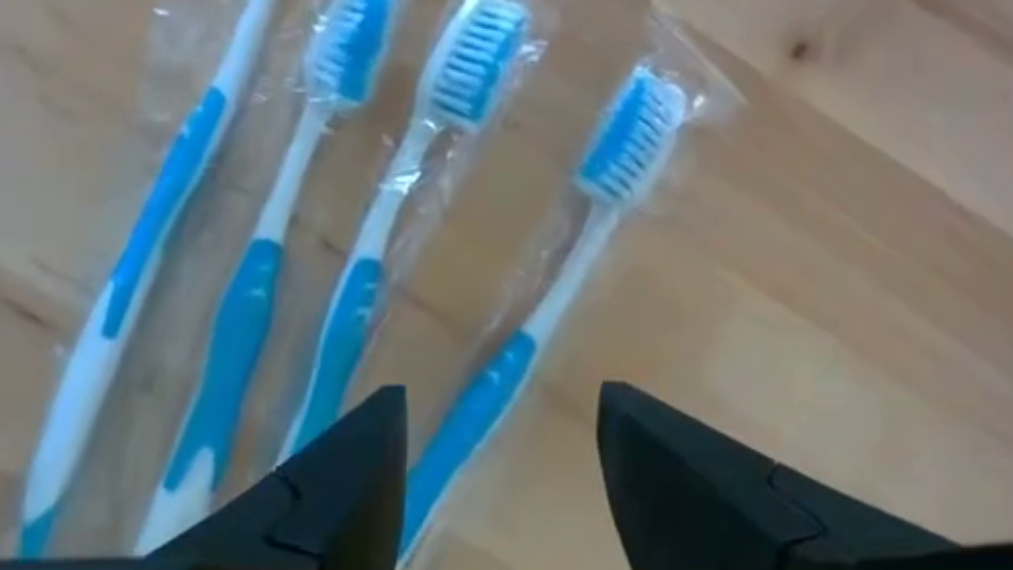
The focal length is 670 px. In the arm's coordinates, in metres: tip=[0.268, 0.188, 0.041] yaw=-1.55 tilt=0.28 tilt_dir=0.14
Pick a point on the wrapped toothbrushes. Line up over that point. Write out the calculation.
Wrapped toothbrushes: pixel (354, 307)
Spot straight below the gripper: (503, 363)
Offset right in the image ≈ -0.036 m
Offset up in the image ≈ 0.014 m
Image right, in the arm's axes = (cos(yaw), sin(yaw)) = (cos(-1.55), sin(-1.55)) = (0.021, -1.000)
Image up, in the arm's axes = (-sin(yaw), cos(yaw)) = (1.000, 0.021)
Move = offset right × image right + offset up × image up = -0.036 × (0.021, -1.000) + 0.014 × (1.000, 0.021) = (0.013, 0.036) m
Goal = tip + move = (0.268, 0.188) + (0.013, 0.036) = (0.281, 0.224) m
Length of the move = √(0.013² + 0.036²) = 0.038 m
Lined up already (within 0.02 m)? 0.038 ≥ 0.02, so no
